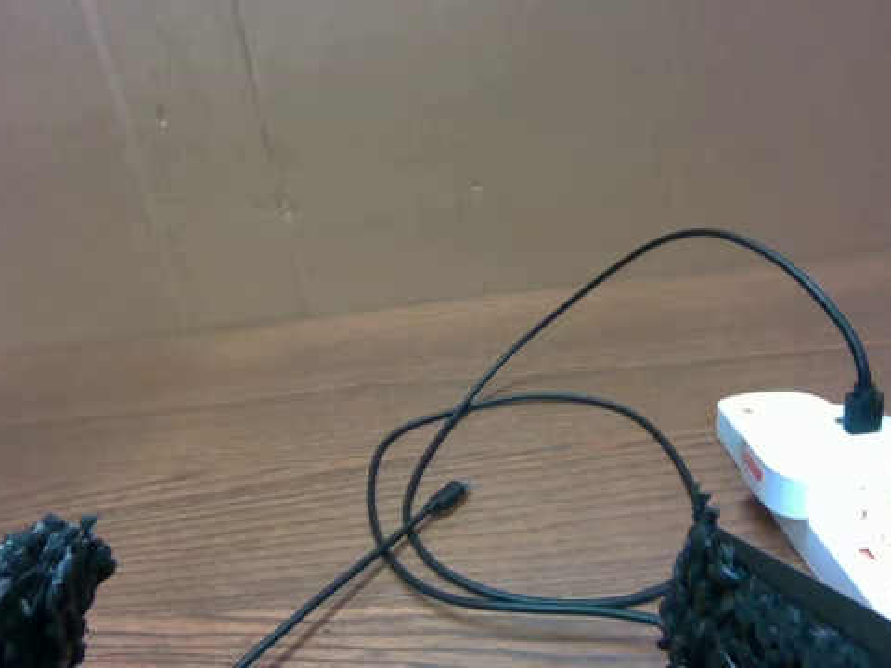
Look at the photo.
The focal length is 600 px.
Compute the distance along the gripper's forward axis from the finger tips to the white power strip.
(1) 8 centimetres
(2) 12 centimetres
2
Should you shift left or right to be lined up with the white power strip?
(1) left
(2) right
2
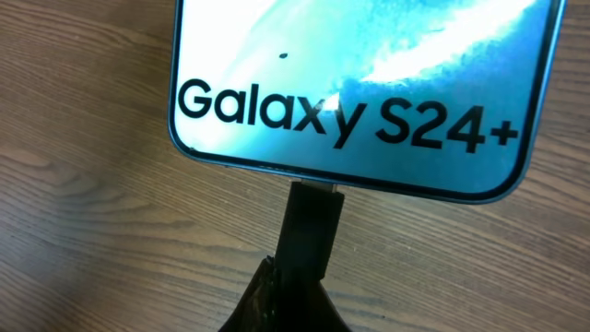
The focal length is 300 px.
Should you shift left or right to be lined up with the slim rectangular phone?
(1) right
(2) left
1
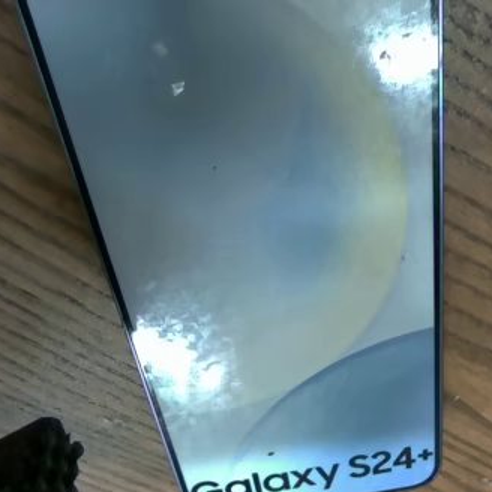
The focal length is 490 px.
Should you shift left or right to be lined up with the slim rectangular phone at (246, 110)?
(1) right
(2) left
2
